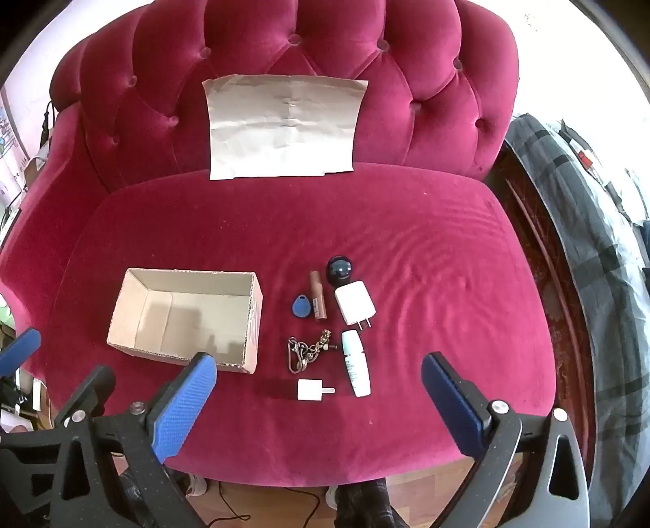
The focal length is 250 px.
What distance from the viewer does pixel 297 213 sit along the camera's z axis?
0.440 metres

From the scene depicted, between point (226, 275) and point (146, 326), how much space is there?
0.182 m

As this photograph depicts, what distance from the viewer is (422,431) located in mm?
289

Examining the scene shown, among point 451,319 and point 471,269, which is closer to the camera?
point 451,319

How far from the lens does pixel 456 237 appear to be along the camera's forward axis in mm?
434

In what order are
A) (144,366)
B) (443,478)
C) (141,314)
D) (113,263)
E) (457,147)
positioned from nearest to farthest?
(144,366) → (141,314) → (113,263) → (457,147) → (443,478)

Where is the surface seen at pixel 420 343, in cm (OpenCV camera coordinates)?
(15.0, 9.4, 34.7)

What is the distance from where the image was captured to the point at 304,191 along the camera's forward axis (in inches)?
18.31

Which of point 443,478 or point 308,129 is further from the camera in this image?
point 443,478

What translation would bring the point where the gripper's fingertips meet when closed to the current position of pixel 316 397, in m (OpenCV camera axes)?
(-0.007, 0.108, 0.159)

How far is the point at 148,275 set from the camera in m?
0.311

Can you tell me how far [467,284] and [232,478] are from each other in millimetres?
488

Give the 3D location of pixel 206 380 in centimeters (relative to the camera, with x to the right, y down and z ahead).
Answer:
(-5.2, 4.5, 9.9)

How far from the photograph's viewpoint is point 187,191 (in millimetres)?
467

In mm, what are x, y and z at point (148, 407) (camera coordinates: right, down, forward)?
(-60, 44, 63)

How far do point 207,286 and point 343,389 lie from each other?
0.237 metres

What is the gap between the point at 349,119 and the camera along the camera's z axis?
0.443 m

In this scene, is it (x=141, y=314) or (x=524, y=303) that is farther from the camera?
(x=524, y=303)

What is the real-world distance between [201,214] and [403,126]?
1.543 feet

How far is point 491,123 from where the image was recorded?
430mm

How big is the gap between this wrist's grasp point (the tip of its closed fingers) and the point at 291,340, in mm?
217

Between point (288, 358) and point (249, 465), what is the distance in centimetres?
16.6

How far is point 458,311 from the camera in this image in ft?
1.220

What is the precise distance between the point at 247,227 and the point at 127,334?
0.276 m

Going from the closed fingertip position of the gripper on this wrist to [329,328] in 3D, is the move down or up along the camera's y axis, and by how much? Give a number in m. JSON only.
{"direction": "down", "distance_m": 0.030}

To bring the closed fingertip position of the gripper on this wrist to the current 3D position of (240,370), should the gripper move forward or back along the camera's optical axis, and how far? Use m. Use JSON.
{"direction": "forward", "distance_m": 0.152}

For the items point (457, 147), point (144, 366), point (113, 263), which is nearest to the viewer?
point (144, 366)
